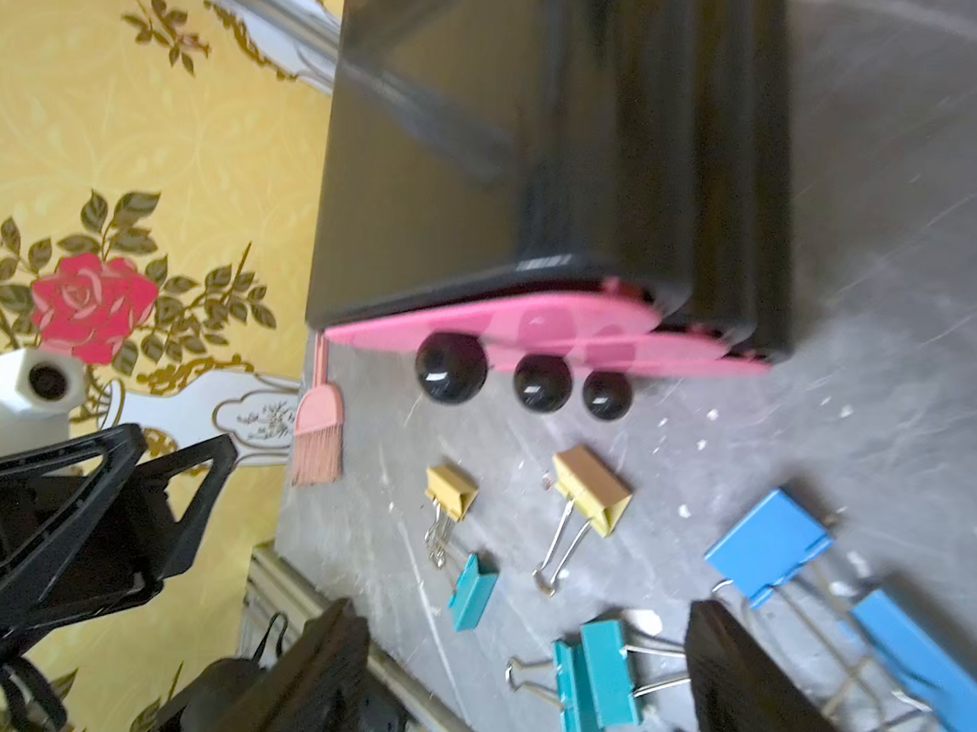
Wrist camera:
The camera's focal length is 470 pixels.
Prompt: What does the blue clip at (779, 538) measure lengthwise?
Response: 48 millimeters

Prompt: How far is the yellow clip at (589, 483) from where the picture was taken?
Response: 298 millimeters

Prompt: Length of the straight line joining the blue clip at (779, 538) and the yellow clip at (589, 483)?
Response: 108 millimeters

